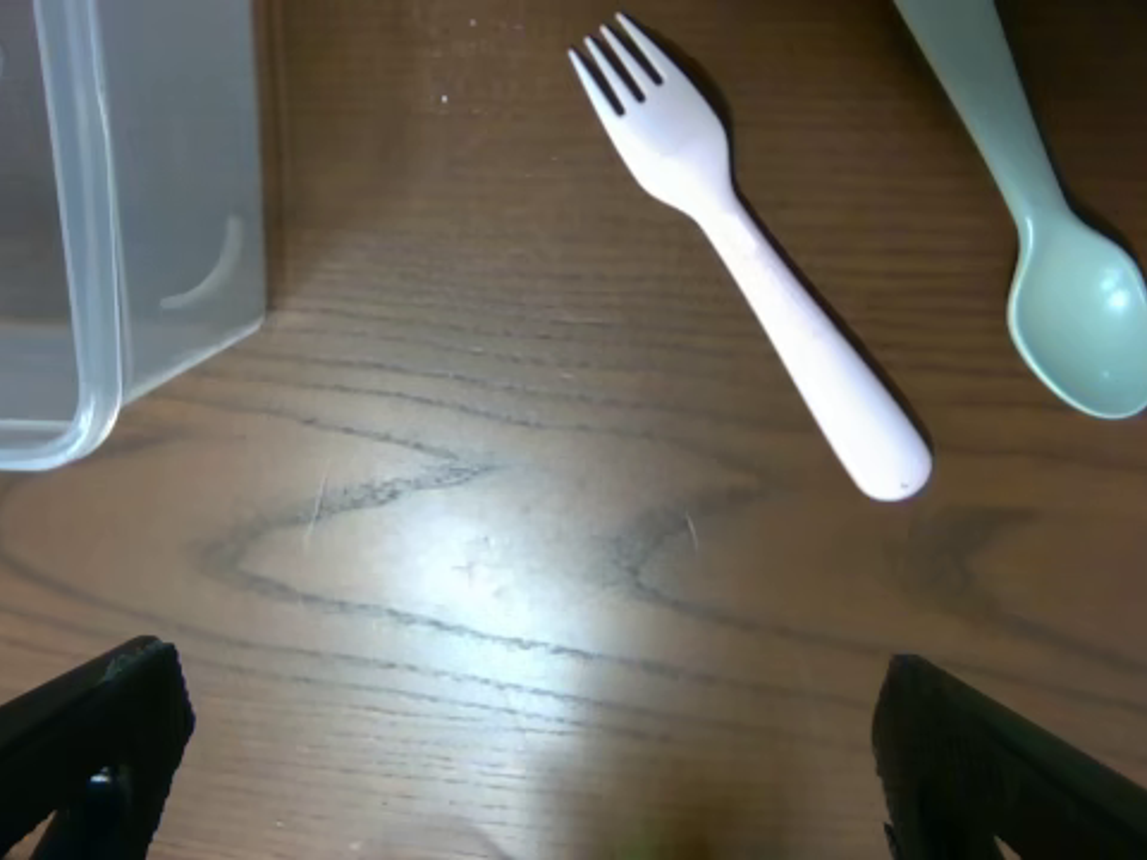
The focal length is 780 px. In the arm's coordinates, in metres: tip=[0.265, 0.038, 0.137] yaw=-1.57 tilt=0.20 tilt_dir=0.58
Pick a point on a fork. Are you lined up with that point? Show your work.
Fork: at (660, 120)
Spot straight below the gripper: (575, 414)
Offset right in the image ≈ 0.021 m
Offset up in the image ≈ 0.084 m
Image right, in the arm's axes = (cos(yaw), sin(yaw)) = (cos(-1.57), sin(-1.57)) = (0.001, -1.000)
Image up, in the arm's axes = (-sin(yaw), cos(yaw)) = (1.000, 0.001)
Move = offset right · image right + offset up · image up = 0.021 · (0.001, -1.000) + 0.084 · (1.000, 0.001) = (0.084, -0.021) m
Goal = tip + move = (0.265, 0.038) + (0.084, -0.021) = (0.349, 0.017) m
Length of the move = √(0.084² + (-0.021)²) = 0.087 m
Lined up (within 0.02 m)? 0.087 ≥ 0.02, so no
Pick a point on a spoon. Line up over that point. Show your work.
Spoon: at (1086, 335)
Spot straight below the gripper: (575, 414)
Offset right in the image ≈ 0.136 m
Offset up in the image ≈ 0.030 m
Image right, in the arm's axes = (cos(yaw), sin(yaw)) = (cos(-1.57), sin(-1.57)) = (0.001, -1.000)
Image up, in the arm's axes = (-sin(yaw), cos(yaw)) = (1.000, 0.001)
Move = offset right · image right + offset up · image up = 0.136 · (0.001, -1.000) + 0.030 · (1.000, 0.001) = (0.030, -0.136) m
Goal = tip + move = (0.265, 0.038) + (0.030, -0.136) = (0.295, -0.098) m
Length of the move = √(0.030² + (-0.136)²) = 0.139 m
Lined up before moving (within 0.02 m)? 0.139 ≥ 0.02, so no
